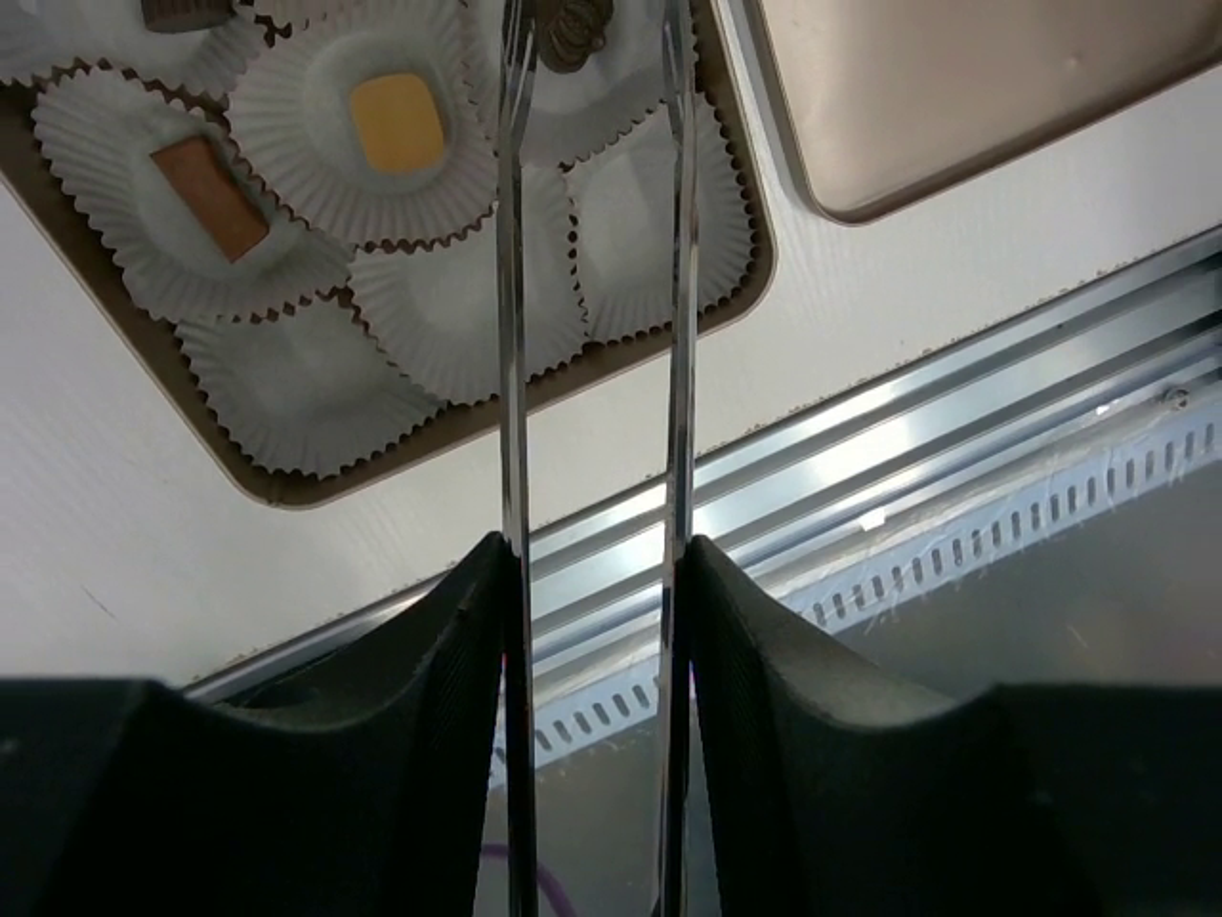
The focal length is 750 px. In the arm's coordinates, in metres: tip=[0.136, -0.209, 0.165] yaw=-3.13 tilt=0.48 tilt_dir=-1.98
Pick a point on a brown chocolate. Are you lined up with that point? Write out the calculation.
Brown chocolate: pixel (188, 163)
Going straight down, the gripper lands at: (523, 365)
Offset right in the picture ≈ -0.095 m
Offset up in the picture ≈ 0.066 m
Picture right, in the arm's axes = (cos(yaw), sin(yaw)) = (cos(-3.13), sin(-3.13)) = (-1.000, -0.012)
Picture up, in the arm's axes = (-sin(yaw), cos(yaw)) = (0.012, -1.000)
Move = offset right × picture right + offset up × picture up = -0.095 × (-1.000, -0.012) + 0.066 × (0.012, -1.000) = (0.096, -0.065) m
Goal = tip + move = (0.136, -0.209) + (0.096, -0.065) = (0.232, -0.274) m
Distance to move = √(0.096² + (-0.065)²) = 0.116 m
Lined up (within 0.02 m)? 0.116 ≥ 0.02, so no
